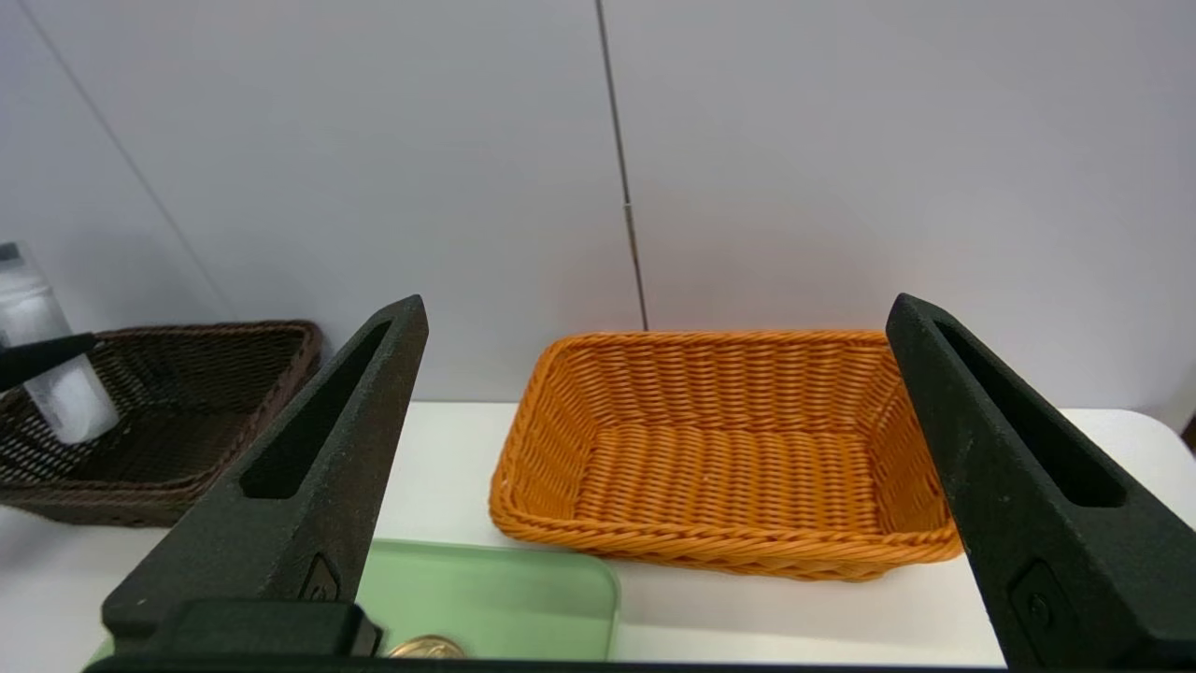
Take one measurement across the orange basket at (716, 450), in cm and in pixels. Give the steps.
Real span ≈ 18.1 cm
Opposite edges: (725, 333), (725, 571)
Span in pixels = 571 - 333 = 238 px
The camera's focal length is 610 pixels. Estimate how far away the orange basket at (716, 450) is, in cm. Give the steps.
Distance = focal length × real span / span in pixels = 610 × 18.1 / 238 = 46.4 cm
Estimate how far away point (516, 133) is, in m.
0.425
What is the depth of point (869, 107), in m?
0.376
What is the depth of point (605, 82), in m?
0.392
